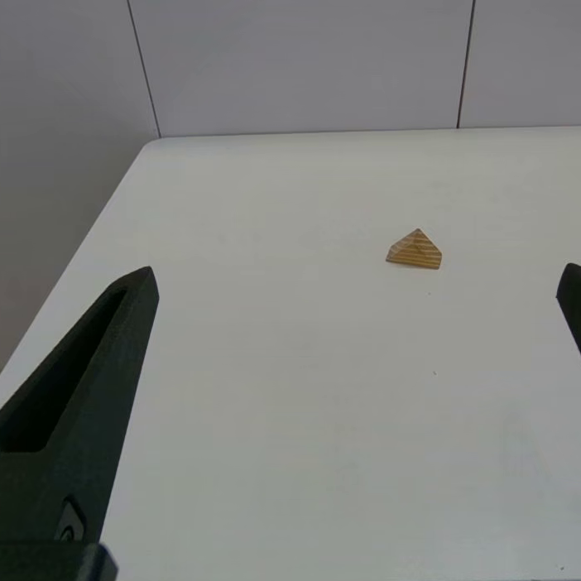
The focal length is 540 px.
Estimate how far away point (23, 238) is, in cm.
83.3
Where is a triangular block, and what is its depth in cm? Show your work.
Pixel: (412, 251)
Opposite edges: (394, 243), (439, 251)
Apparent size = √((439 - 394)² + (251 - 243)²) = 46 px
Physical size ≈ 4.2 cm
Distance from the camera = focal length · physical size / apparent size = 540 · 4.2 / 46 = 49.3 cm
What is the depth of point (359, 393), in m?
0.37
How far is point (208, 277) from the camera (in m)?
0.48
